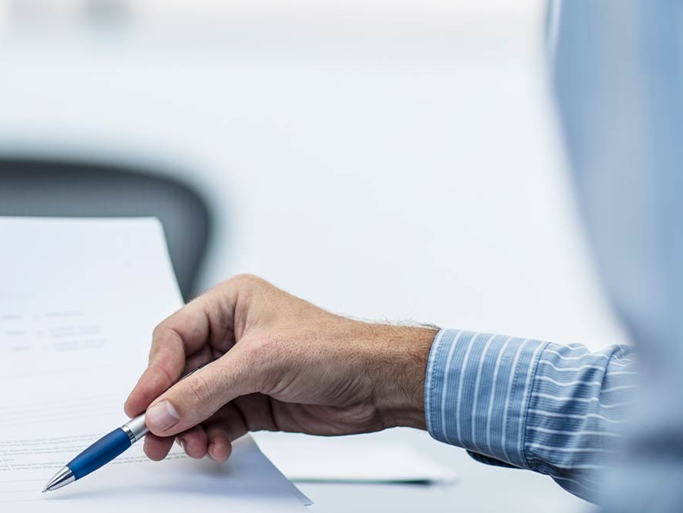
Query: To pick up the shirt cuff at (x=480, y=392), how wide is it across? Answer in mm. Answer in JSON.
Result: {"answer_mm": 83}
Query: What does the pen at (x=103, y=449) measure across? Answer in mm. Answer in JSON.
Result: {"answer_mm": 14}
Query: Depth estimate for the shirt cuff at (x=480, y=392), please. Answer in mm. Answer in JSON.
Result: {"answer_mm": 860}
